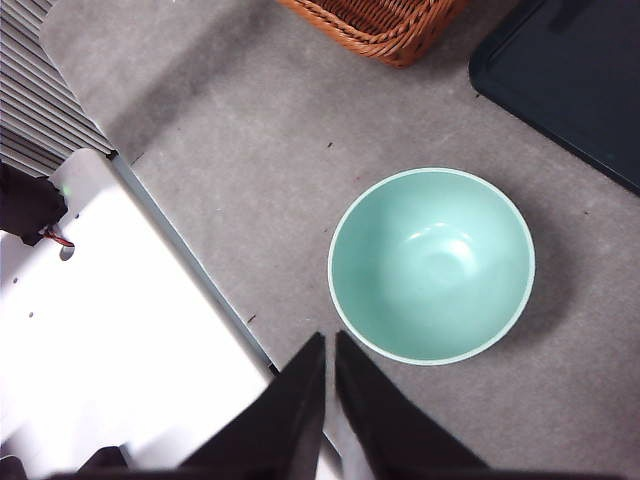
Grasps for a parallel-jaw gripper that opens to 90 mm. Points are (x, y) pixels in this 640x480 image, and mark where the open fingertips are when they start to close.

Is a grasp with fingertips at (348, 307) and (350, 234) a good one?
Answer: No

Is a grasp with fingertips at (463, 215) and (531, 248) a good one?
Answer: No

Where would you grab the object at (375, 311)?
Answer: [[464, 249], [529, 212]]

